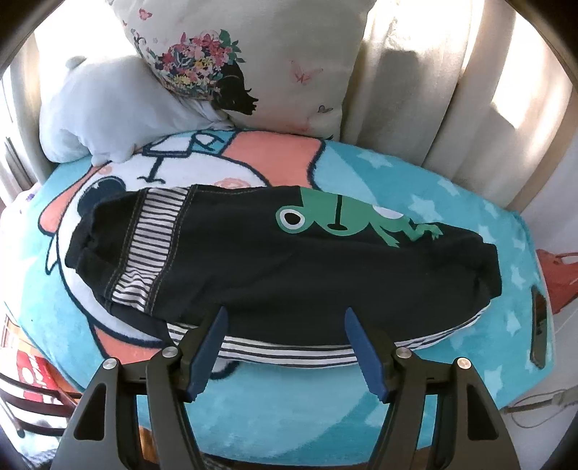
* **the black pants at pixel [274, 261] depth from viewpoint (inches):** 7
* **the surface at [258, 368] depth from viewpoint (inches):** 6
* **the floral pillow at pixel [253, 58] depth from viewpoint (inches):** 7
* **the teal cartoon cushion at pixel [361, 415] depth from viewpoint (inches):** 6
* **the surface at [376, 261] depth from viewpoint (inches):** 8
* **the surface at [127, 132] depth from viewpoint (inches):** 10
